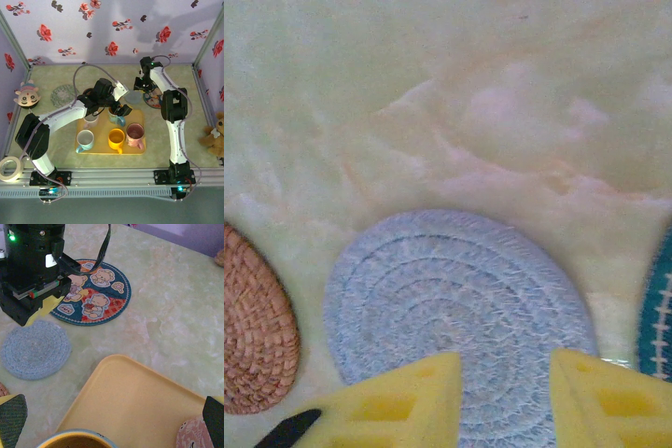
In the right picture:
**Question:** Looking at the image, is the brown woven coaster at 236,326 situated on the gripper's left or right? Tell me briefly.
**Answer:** To grasp the brown woven coaster at 236,326, the jaws have to slide left.

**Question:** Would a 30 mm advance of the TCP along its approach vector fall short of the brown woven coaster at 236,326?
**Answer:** Yes

